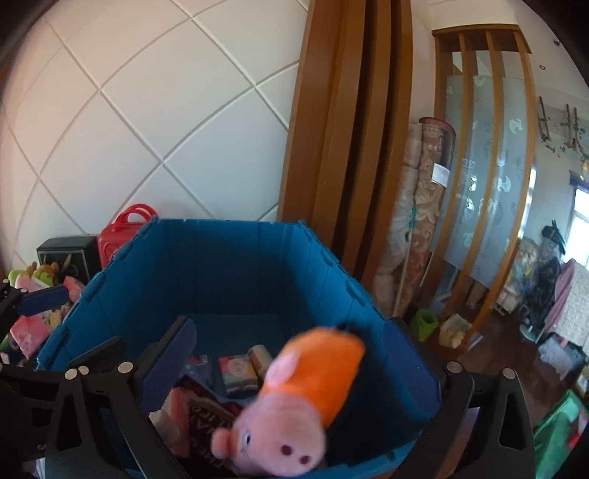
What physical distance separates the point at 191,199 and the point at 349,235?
1.980ft

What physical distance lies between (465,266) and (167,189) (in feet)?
4.376

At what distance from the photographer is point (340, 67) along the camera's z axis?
0.577m

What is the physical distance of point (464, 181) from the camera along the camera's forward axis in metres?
0.883

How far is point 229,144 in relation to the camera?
683 mm

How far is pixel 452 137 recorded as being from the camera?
2.649ft

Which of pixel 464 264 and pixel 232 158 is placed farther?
pixel 464 264

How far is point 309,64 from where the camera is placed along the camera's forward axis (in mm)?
573

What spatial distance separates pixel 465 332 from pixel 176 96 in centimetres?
168.5

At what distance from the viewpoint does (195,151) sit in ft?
2.187

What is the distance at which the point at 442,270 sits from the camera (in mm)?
1123

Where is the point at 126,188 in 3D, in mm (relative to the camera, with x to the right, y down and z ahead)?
(-609, -232, 654)

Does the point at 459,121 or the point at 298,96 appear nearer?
the point at 298,96

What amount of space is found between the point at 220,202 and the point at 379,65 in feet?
2.616

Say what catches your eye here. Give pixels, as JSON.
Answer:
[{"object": "blue crate", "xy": [221, 225]}, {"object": "orange dress", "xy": [328, 371]}]

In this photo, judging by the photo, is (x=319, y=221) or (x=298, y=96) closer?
(x=298, y=96)

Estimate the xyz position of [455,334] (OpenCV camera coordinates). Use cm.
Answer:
(89.6, 44.8, 94.4)

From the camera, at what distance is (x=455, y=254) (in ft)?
3.315
